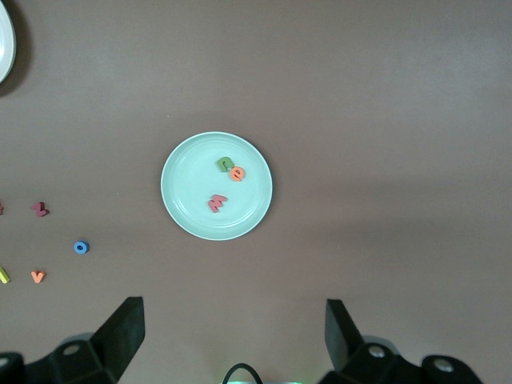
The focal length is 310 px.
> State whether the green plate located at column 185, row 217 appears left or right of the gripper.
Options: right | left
left
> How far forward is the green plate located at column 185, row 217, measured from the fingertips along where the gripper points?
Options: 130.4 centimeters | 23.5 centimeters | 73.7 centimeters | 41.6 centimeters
41.6 centimeters
